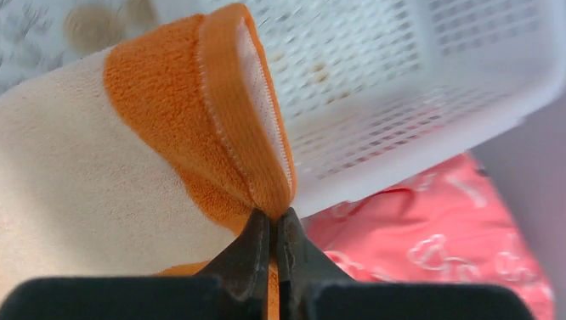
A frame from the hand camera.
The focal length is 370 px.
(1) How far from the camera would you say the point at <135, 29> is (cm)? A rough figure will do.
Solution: 27cm.
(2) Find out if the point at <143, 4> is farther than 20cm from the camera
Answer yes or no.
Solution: Yes.
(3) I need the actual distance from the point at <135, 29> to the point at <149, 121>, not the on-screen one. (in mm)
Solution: 165mm.
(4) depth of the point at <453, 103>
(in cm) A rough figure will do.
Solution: 28cm.
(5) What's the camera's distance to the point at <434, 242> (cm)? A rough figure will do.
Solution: 26cm.
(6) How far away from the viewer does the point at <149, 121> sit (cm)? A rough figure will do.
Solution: 14cm.
